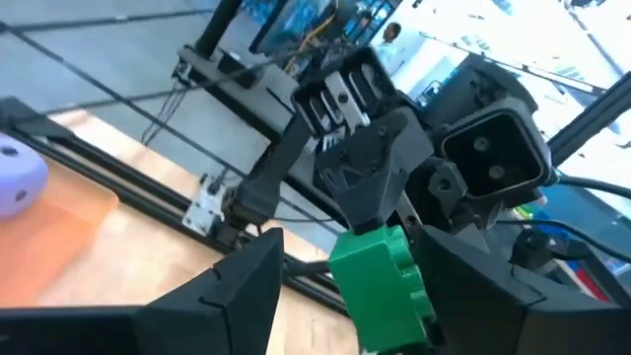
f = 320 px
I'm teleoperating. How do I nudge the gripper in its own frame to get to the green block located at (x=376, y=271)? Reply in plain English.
Estimate: 8 millimetres right, 4 millimetres down and 15 millimetres back.

